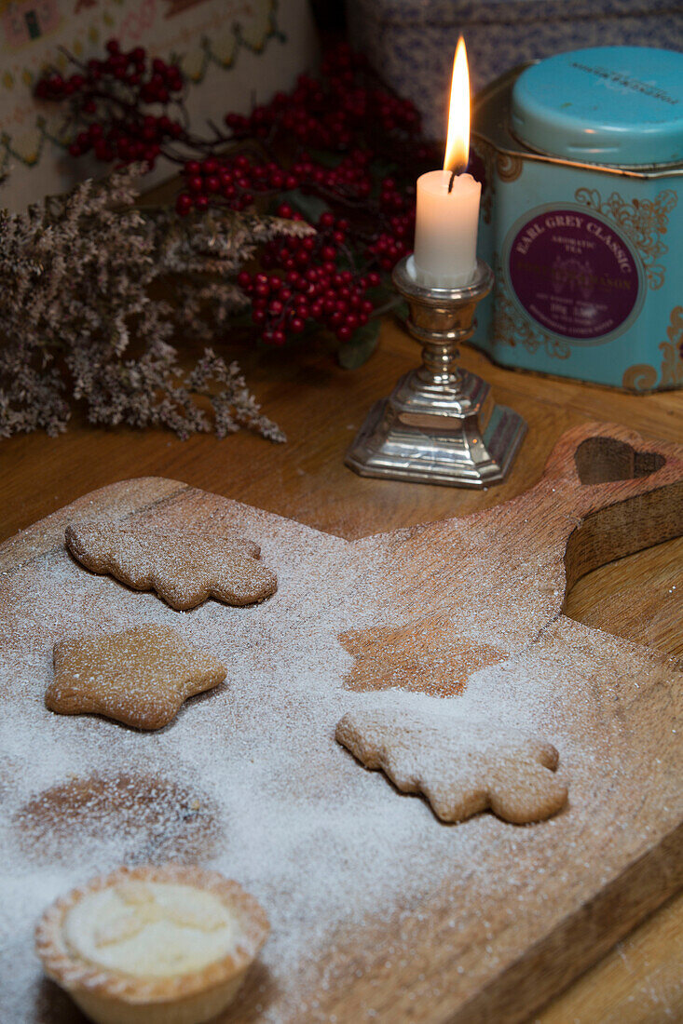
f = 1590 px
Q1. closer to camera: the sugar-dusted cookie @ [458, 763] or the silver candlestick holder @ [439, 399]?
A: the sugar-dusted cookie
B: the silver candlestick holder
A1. A

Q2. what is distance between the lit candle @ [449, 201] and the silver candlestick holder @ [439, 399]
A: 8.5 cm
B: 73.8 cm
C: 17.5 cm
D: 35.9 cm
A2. A

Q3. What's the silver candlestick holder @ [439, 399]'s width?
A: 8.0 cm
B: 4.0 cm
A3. A

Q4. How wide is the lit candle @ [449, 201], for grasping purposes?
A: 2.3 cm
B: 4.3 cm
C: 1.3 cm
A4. A

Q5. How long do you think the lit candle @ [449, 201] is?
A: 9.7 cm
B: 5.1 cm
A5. A

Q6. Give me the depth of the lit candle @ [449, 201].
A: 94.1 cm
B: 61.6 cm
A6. B

